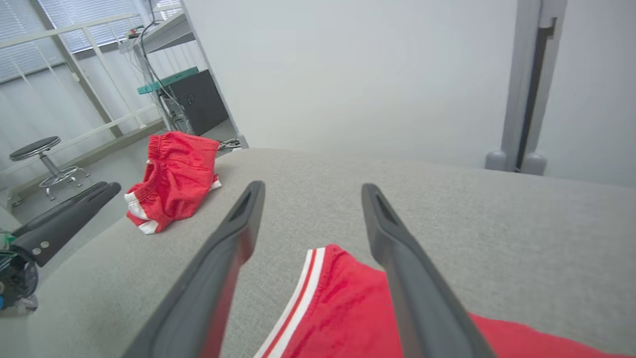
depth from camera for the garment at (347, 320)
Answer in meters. 0.172
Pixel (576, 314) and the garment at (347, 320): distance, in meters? 0.159
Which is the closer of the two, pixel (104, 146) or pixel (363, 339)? pixel (363, 339)
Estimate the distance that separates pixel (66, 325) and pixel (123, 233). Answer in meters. 0.164
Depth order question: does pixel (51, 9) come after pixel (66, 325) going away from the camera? Yes
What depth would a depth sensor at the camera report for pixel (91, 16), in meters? 2.328
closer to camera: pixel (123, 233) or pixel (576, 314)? pixel (576, 314)
